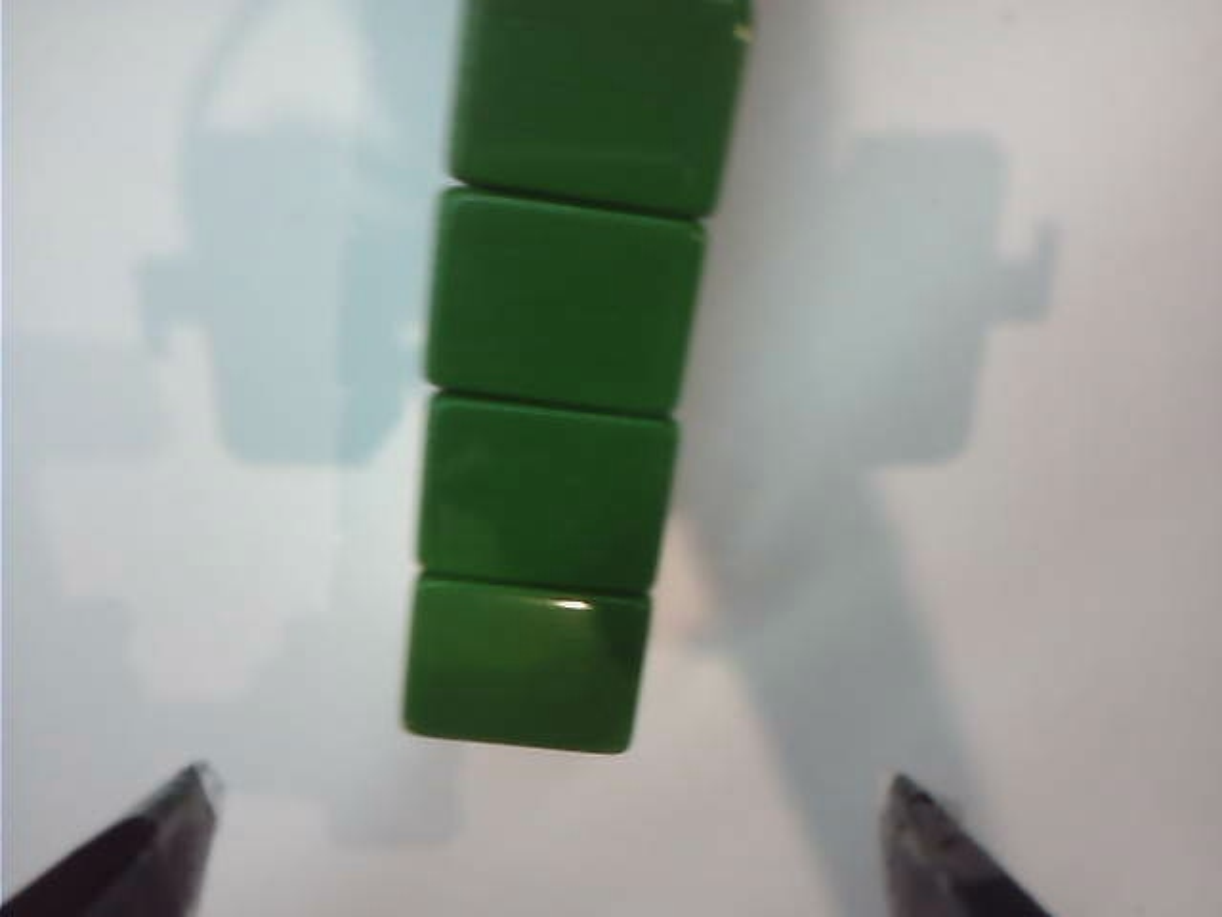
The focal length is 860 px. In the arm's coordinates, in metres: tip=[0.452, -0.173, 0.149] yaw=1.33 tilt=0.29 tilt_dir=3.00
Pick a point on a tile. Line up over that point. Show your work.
Tile: at (562, 300)
Where the gripper would land: (586, 597)
Error right in the image ≈ -0.004 m
Error up in the image ≈ 0.051 m
Image right, in the arm's axes = (cos(yaw), sin(yaw)) = (cos(1.33), sin(1.33)) = (0.238, 0.971)
Image up, in the arm's axes = (-sin(yaw), cos(yaw)) = (-0.971, 0.238)
Move = error right * image right + error up * image up = -0.004 * (0.238, 0.971) + 0.051 * (-0.971, 0.238) = (-0.050, 0.008) m
Goal = tip + move = (0.452, -0.173) + (-0.050, 0.008) = (0.402, -0.165) m
Distance to move = sqrt((-0.050)^2 + 0.008^2) = 0.051 m
Lined up before moving (within 0.02 m)? 0.051 >= 0.02, so no
